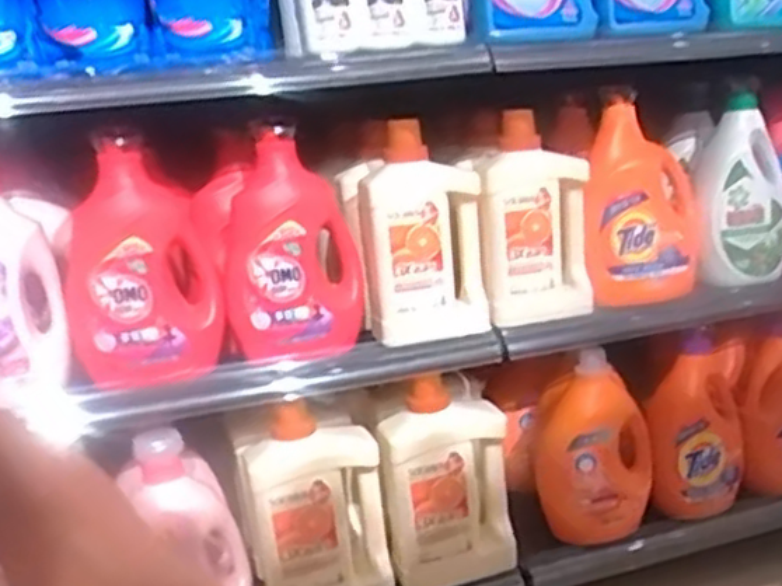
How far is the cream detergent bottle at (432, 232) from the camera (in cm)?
129.5
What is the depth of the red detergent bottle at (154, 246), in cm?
116.8
